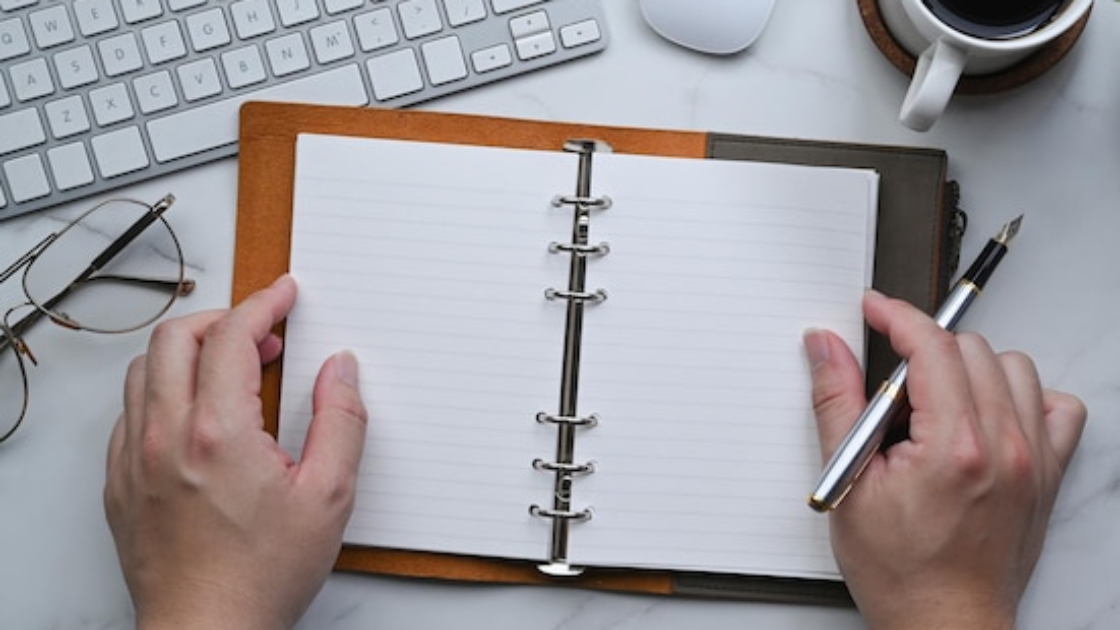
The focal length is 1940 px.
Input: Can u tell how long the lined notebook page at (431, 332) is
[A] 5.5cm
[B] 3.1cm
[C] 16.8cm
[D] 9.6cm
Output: [C]
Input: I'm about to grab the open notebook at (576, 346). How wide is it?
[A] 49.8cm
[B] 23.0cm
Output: [B]
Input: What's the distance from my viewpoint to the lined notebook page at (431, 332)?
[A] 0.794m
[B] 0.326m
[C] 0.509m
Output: [A]
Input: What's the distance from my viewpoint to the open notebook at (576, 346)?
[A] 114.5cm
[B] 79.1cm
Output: [B]
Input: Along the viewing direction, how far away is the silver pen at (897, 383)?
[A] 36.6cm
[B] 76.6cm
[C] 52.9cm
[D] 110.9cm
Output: [B]
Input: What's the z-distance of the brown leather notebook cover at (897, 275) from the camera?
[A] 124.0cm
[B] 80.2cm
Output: [B]
